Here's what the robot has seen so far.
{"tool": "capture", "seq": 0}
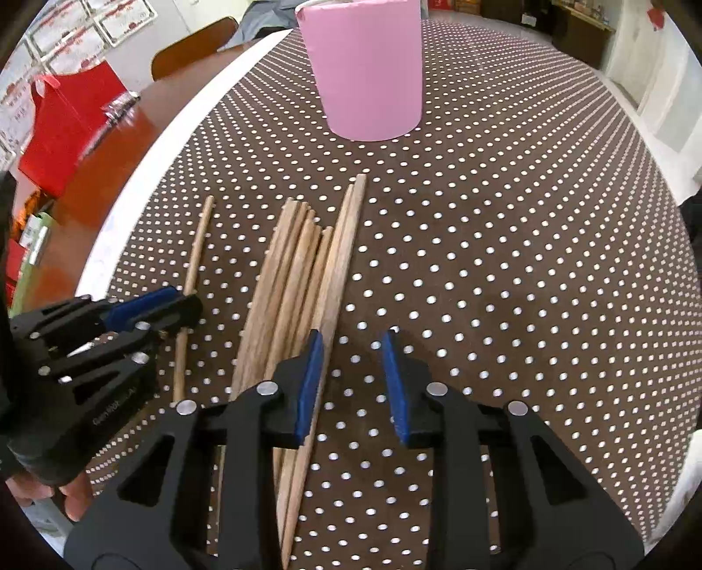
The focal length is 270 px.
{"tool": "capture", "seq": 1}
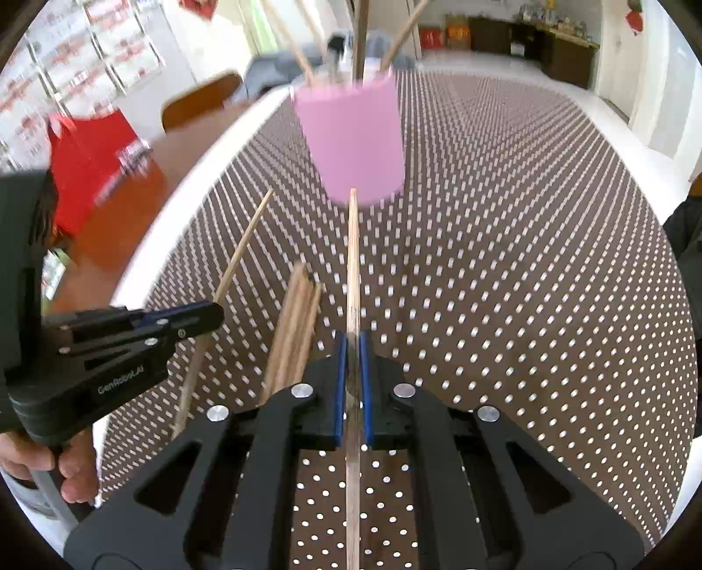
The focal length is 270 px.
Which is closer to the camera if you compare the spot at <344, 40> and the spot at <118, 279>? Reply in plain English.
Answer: It looks like the spot at <118, 279> is nearer.
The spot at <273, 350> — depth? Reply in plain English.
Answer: Estimated at 170 mm.
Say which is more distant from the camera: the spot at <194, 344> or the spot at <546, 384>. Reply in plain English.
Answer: The spot at <194, 344>.
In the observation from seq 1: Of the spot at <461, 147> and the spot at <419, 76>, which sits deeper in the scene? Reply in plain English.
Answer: Probably the spot at <419, 76>.
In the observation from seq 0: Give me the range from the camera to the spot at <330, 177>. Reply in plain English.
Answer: Somewhere near 174 mm.
